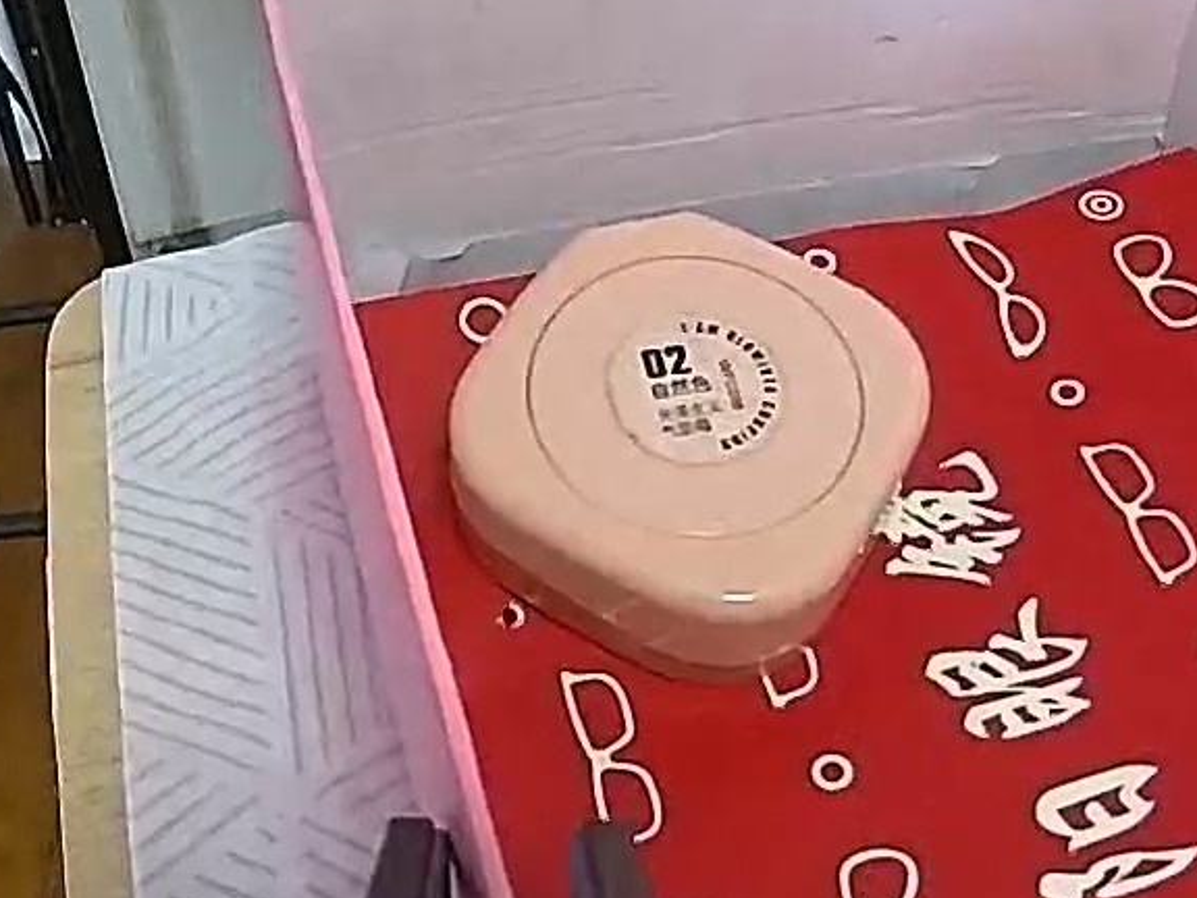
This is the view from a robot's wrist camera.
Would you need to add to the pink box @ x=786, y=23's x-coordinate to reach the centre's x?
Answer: No
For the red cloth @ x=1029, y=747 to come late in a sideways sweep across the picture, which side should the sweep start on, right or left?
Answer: Left
